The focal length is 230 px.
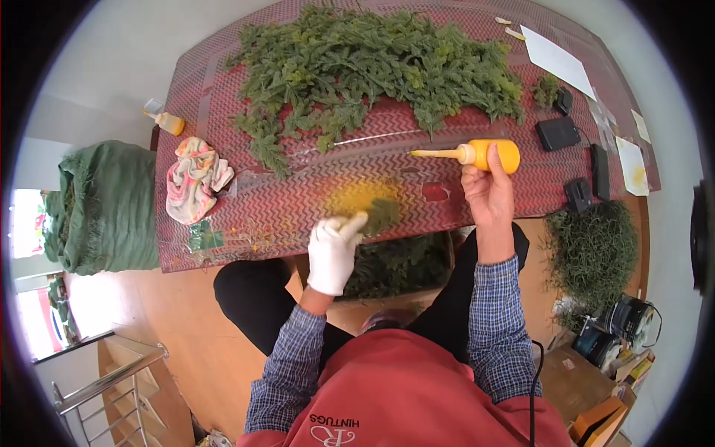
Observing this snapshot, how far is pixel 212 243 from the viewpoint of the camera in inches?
19.23

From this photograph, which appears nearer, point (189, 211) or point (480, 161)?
point (480, 161)

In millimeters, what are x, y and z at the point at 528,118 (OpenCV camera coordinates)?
(414, -292, 393)

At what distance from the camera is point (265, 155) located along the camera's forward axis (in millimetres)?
420

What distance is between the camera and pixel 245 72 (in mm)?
462

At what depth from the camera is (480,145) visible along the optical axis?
0.28m

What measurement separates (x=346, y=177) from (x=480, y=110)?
0.34 meters

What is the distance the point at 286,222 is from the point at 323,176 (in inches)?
4.81

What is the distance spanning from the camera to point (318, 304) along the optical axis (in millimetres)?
358

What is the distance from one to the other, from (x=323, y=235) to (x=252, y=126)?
31.4 cm

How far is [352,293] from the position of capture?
646 millimetres

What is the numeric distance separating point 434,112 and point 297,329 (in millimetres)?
464

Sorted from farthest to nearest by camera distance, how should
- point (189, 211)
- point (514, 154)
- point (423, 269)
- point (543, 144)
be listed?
point (423, 269)
point (189, 211)
point (543, 144)
point (514, 154)

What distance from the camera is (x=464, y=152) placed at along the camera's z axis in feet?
0.92

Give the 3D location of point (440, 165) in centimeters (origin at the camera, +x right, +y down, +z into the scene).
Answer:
(16.0, -14.3, 42.3)

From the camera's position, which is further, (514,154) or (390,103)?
(390,103)

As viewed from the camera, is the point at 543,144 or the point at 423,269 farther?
the point at 423,269

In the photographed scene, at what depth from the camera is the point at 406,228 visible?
1.429 feet

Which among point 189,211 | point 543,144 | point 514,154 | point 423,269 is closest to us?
point 514,154

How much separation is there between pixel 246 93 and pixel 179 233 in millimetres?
429

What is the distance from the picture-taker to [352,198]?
1.455 ft

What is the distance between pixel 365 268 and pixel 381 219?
0.803ft

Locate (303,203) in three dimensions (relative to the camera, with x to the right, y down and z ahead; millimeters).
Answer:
(-116, -69, 454)
